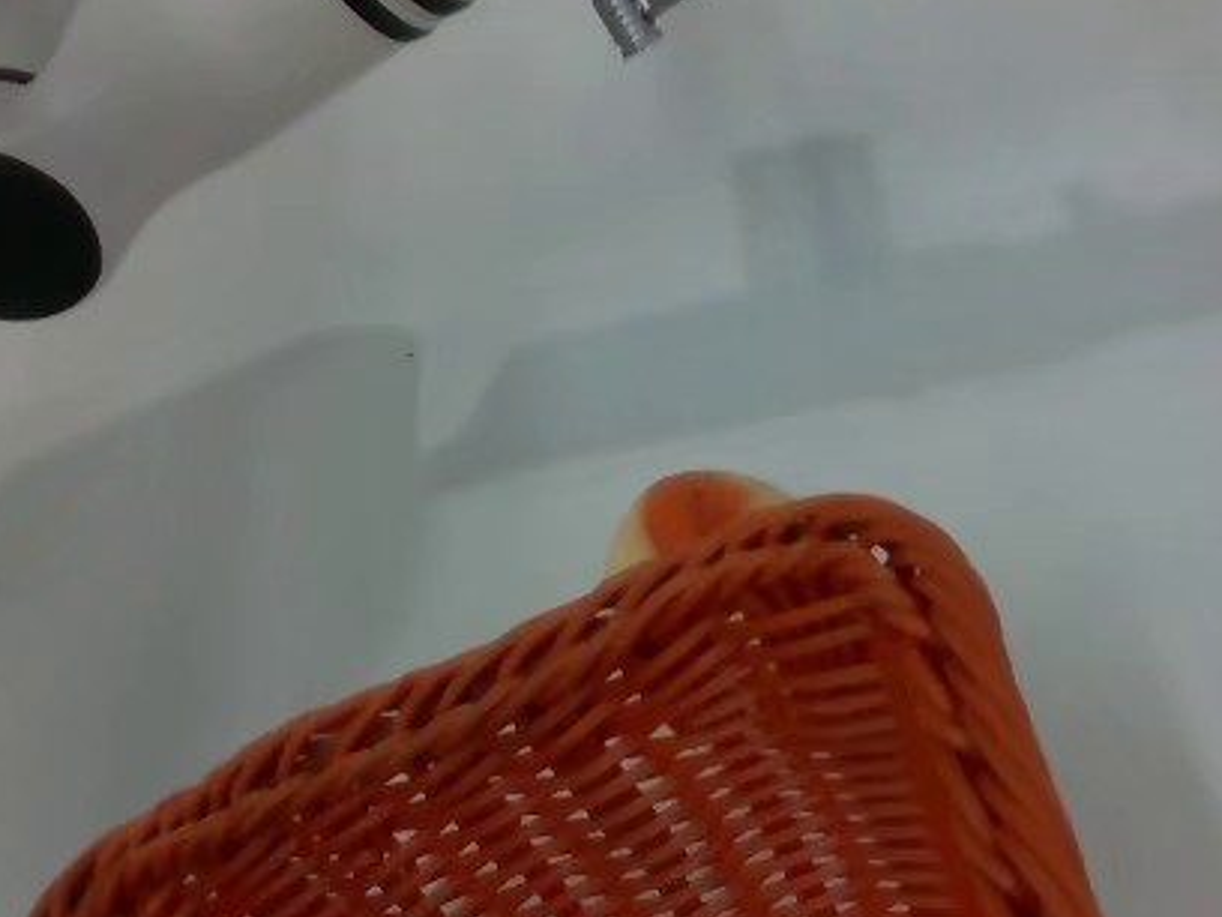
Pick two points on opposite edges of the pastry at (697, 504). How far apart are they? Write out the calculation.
Actual span ≈ 3.8 cm
Opposite edges: (611, 552), (748, 476)
Span in the image = √((748 − 611)² + (552 − 476)²) = 157 px
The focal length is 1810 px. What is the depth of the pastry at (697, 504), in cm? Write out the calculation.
Depth = focal length × actual span / span in the image = 1810 × 3.8 / 157 = 43.8 cm
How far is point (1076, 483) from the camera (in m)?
0.457
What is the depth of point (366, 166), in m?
0.627
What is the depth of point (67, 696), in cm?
47.5
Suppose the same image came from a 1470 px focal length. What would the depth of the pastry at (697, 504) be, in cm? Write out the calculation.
Depth = focal length × actual span / span in the image = 1470 × 3.8 / 157 = 35.6 cm
